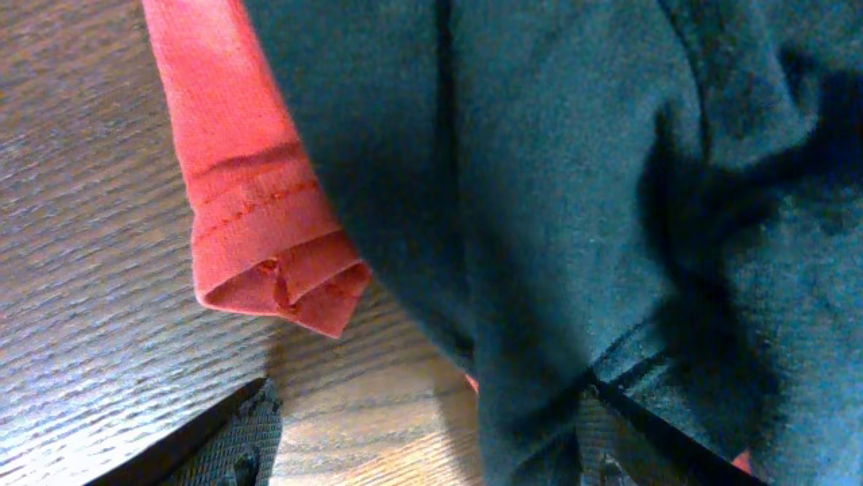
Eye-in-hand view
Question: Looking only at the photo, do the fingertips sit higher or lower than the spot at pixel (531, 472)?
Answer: higher

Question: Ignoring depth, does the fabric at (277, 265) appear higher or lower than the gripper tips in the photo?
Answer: higher

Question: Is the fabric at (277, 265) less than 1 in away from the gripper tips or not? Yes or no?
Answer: no

